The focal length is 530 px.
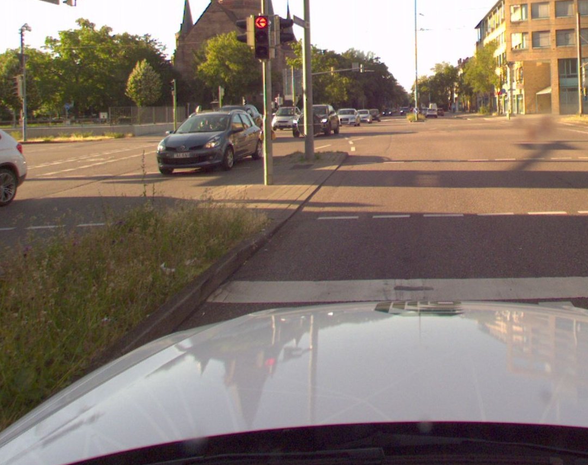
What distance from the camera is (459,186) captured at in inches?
359

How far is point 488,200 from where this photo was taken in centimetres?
769

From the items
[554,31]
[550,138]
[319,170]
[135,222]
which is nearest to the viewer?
[135,222]

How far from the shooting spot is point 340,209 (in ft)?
25.8

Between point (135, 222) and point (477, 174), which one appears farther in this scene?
point (477, 174)

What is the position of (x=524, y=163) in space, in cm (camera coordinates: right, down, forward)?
(533, -143, 1154)

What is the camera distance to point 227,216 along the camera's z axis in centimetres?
656

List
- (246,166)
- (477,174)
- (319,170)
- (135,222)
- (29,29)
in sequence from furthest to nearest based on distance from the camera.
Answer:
1. (29,29)
2. (246,166)
3. (319,170)
4. (477,174)
5. (135,222)

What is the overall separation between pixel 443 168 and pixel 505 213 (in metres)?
4.79

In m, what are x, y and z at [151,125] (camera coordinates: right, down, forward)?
(-8.96, -6.99, 36.80)

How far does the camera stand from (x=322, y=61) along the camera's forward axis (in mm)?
75726

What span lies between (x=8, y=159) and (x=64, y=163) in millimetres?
9149

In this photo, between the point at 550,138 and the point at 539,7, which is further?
the point at 539,7

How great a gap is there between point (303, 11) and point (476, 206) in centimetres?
831

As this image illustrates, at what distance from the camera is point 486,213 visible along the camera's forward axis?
6.90 m

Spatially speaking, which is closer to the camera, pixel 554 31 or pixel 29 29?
pixel 554 31

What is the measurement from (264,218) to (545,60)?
63.9 metres

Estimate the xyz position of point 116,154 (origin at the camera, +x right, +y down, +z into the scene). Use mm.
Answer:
(-6319, -2947, 21387)

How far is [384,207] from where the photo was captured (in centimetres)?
778

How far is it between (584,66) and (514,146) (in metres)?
46.1

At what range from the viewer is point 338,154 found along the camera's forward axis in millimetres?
14638

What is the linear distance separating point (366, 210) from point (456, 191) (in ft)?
6.19

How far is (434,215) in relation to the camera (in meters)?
7.12
